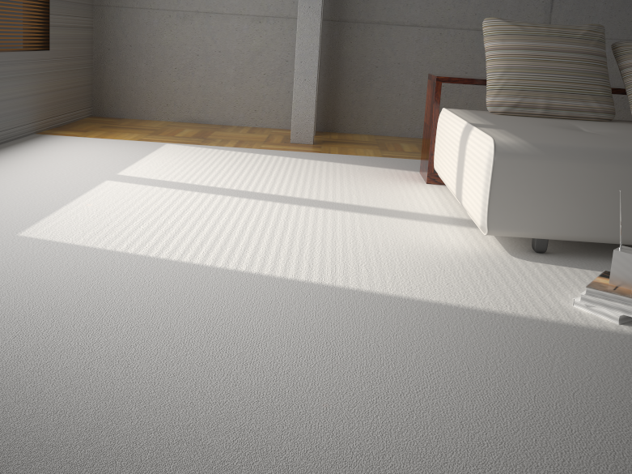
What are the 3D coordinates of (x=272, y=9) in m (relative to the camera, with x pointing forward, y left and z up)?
(6.77, 0.43, 2.20)

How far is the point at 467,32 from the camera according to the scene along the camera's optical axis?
678cm

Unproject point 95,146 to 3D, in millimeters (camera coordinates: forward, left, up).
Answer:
(5373, 1669, 684)

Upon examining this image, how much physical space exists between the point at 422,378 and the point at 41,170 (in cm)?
319

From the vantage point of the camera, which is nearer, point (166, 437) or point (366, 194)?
point (166, 437)

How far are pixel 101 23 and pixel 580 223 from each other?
17.4ft

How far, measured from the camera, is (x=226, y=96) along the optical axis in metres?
7.01

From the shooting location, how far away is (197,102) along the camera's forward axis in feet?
23.1

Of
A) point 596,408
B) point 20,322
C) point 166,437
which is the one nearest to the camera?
point 166,437

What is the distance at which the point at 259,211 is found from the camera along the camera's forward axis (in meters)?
3.75

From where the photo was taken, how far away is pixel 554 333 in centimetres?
240

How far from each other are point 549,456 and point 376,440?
15.6 inches

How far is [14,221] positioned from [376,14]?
451 cm

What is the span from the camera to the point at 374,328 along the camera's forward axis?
234cm

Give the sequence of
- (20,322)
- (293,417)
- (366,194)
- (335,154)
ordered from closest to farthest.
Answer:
1. (293,417)
2. (20,322)
3. (366,194)
4. (335,154)

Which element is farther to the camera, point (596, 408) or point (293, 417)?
point (596, 408)

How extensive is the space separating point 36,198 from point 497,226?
232 cm

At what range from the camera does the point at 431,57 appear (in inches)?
270

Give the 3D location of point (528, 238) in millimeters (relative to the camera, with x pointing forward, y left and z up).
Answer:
(3551, -1049, -6)

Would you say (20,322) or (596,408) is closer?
(596,408)

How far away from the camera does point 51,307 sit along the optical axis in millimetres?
2339

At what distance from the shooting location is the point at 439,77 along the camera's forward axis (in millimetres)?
4570

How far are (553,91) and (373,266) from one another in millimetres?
2040
